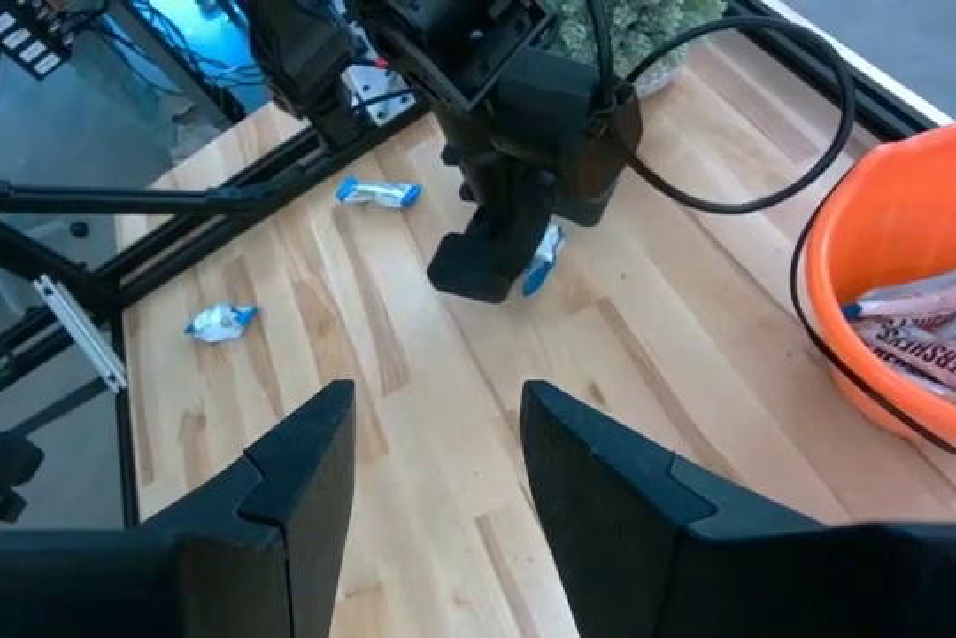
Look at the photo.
**you're the gripper. is the orange basket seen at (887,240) less than 90 centimeters from your fingertips? (Y/N)**
Y

